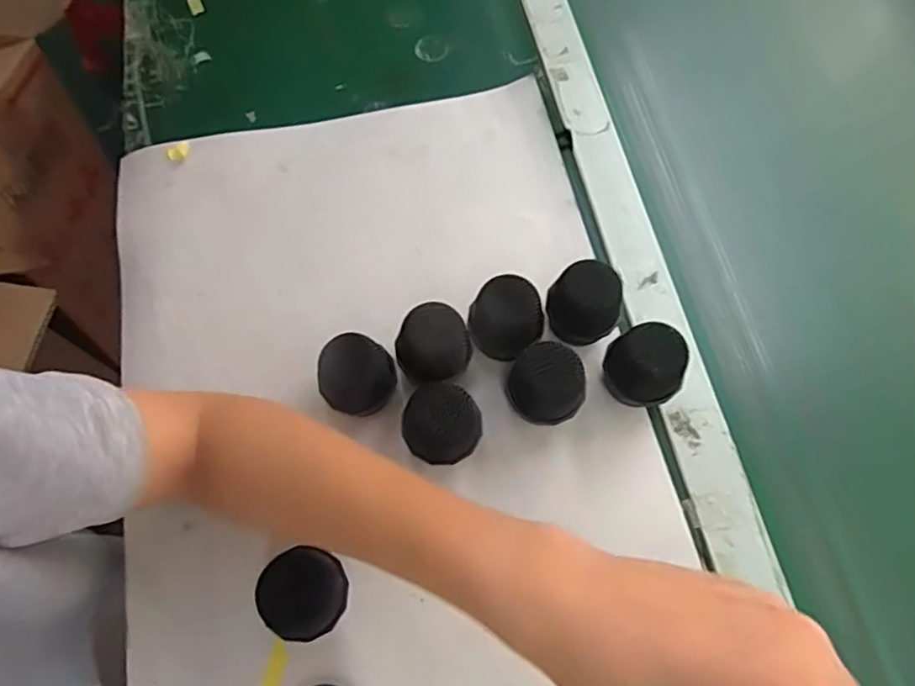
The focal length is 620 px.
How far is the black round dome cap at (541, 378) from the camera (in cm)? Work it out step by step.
Edges: (545, 340), (545, 425)
True span ≈ 5.3 cm
Span in pixels = 425 - 340 = 85 px
Distance = focal length · true span / span in pixels = 620 · 5.3 / 85 = 38.7 cm
